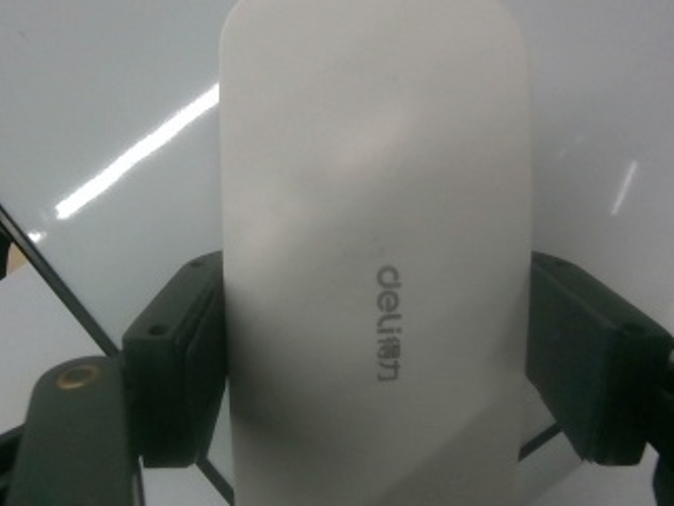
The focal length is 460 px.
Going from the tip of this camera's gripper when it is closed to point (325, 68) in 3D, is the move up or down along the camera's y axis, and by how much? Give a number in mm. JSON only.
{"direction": "up", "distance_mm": 43}

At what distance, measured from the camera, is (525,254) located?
0.305 feet

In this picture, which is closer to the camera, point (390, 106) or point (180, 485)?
point (390, 106)

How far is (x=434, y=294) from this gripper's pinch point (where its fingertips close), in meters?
0.03

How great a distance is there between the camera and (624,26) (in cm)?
11.6

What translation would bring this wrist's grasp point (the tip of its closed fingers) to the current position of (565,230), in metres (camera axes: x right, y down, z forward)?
(0.052, -0.013, 0.007)

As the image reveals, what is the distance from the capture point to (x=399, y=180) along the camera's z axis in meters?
0.09

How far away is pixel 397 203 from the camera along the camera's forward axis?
90 mm

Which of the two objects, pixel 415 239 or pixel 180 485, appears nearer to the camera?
pixel 415 239

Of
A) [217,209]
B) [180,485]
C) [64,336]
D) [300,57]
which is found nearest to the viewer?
[300,57]

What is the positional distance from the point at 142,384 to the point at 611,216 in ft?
0.39

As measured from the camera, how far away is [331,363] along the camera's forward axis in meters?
0.09

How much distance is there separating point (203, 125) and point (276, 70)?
31 mm

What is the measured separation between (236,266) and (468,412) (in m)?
0.06

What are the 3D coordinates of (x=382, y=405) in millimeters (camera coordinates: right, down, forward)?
(9, 31, 92)

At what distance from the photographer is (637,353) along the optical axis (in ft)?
0.22

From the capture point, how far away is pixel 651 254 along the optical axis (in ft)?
0.41

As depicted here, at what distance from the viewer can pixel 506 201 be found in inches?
3.61

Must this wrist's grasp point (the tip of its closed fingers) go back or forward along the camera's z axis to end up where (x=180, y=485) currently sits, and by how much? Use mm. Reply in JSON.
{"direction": "forward", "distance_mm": 78}

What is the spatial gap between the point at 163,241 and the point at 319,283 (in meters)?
0.05

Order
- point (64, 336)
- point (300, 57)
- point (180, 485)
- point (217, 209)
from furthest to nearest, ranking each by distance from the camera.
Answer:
point (64, 336), point (180, 485), point (217, 209), point (300, 57)

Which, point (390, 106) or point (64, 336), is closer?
point (390, 106)

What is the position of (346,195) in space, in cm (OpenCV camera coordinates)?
(0.2, -1.1, 8.9)

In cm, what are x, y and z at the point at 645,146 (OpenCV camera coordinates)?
(8.1, -2.8, 12.0)

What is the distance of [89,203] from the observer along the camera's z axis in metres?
0.11
